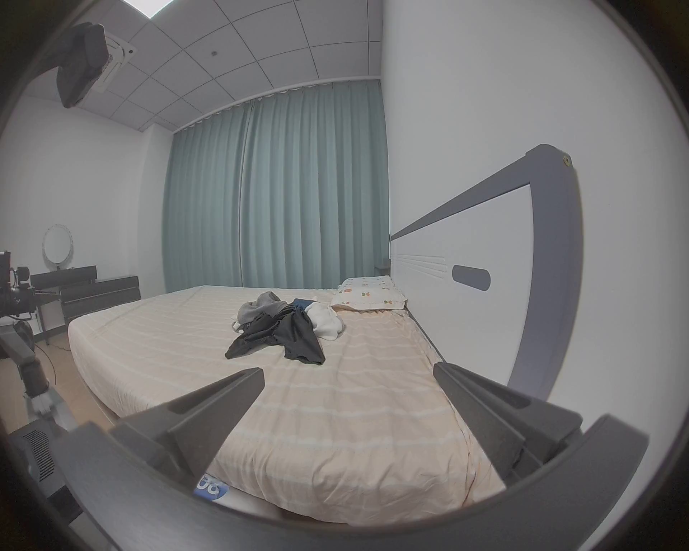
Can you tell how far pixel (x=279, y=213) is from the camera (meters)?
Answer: That's 1.94 m.
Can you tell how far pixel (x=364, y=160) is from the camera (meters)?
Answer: That's 1.78 m.
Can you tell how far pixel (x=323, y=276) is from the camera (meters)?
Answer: That's 1.98 m.
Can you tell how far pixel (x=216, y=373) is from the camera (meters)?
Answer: That's 0.42 m.
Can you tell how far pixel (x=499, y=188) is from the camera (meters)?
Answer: That's 0.23 m.
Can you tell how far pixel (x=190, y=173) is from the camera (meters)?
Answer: That's 2.00 m.
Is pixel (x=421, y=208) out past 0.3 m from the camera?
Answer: Yes.
